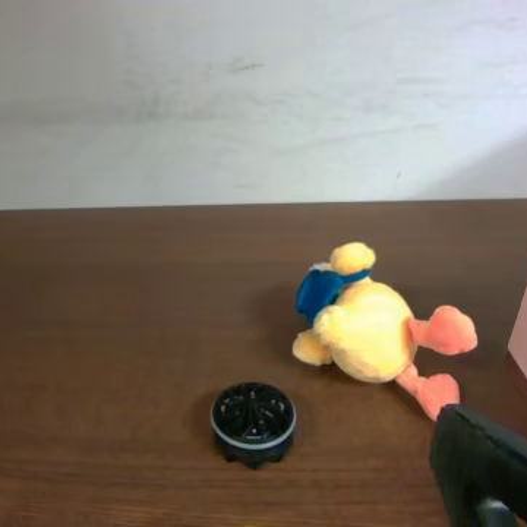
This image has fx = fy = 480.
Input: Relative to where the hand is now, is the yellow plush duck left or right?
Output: right
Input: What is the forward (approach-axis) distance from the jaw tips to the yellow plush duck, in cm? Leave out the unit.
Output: 18.4
